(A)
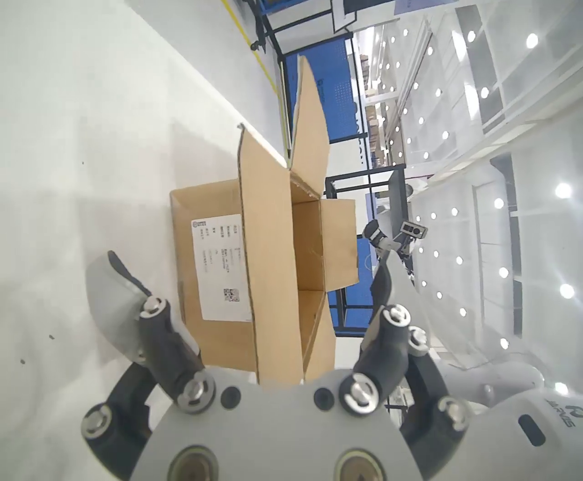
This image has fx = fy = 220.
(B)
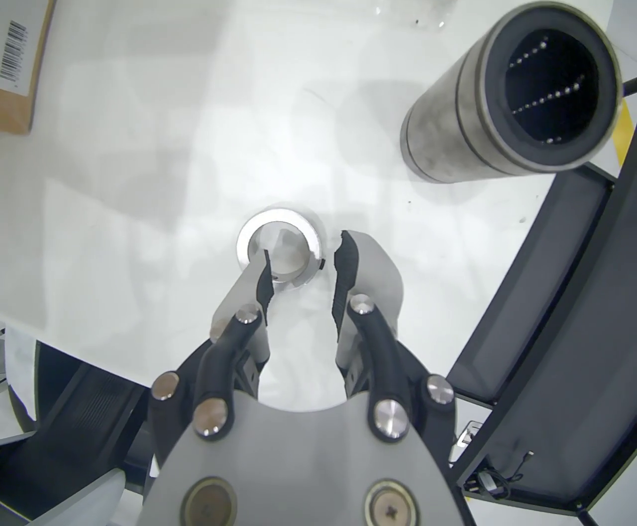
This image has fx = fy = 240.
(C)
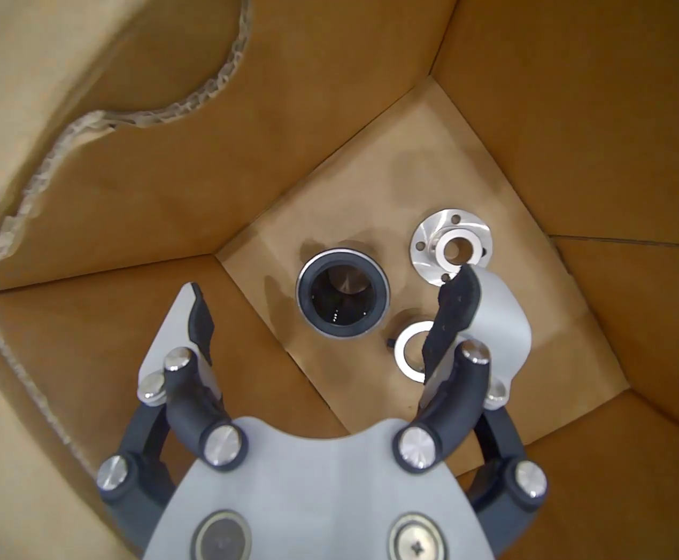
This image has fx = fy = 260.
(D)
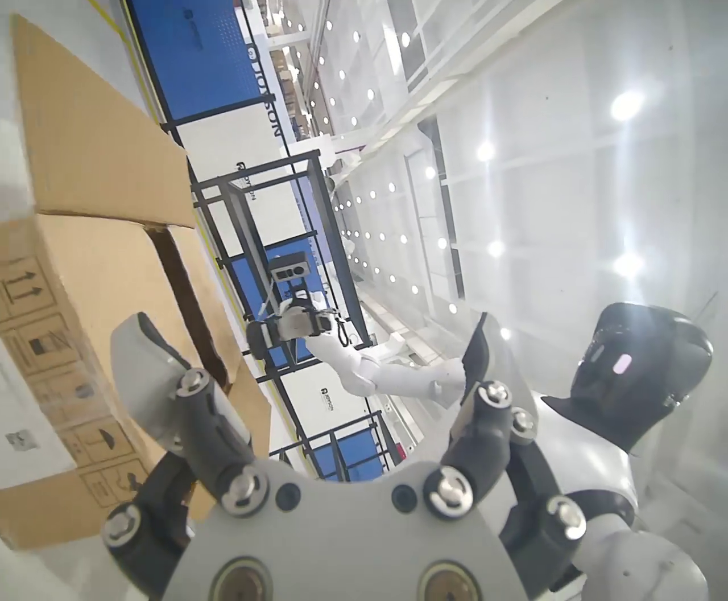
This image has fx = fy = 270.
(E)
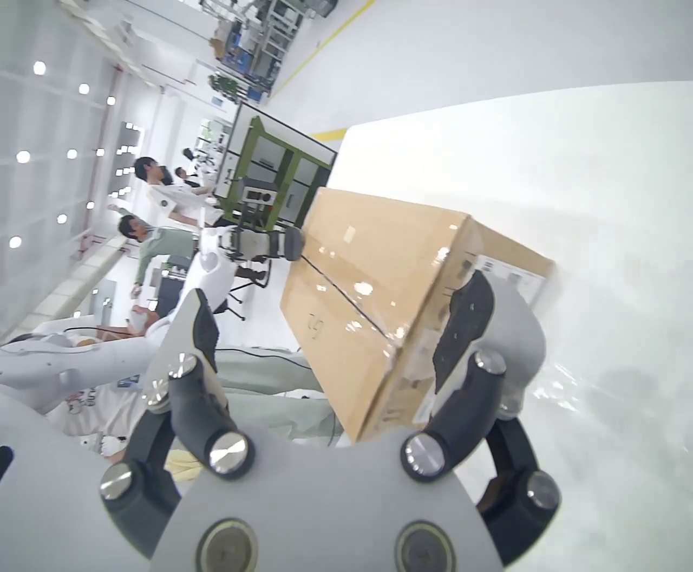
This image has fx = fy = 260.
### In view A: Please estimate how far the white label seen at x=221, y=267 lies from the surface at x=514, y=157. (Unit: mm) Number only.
6546

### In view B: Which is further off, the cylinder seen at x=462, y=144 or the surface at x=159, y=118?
surface at x=159, y=118

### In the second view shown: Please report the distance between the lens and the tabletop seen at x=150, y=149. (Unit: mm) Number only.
140

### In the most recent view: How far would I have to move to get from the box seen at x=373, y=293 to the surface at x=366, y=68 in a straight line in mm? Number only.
2644

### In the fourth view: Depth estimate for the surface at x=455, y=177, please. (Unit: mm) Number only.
5218

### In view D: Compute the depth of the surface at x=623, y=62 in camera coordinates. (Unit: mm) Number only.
2796

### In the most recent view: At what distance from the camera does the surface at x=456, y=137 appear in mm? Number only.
417

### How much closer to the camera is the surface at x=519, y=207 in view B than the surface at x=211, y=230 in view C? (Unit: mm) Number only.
44

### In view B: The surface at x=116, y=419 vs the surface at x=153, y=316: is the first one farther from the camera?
yes

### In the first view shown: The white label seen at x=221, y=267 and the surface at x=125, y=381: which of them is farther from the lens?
white label seen at x=221, y=267

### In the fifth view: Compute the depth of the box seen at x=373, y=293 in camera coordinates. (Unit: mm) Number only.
263

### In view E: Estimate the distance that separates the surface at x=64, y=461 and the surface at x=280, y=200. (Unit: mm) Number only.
1748

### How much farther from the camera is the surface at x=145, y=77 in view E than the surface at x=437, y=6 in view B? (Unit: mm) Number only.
4660

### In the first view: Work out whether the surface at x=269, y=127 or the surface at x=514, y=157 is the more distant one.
surface at x=514, y=157

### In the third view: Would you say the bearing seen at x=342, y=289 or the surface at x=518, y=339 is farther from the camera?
bearing seen at x=342, y=289

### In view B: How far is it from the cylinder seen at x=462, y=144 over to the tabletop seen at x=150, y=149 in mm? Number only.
163

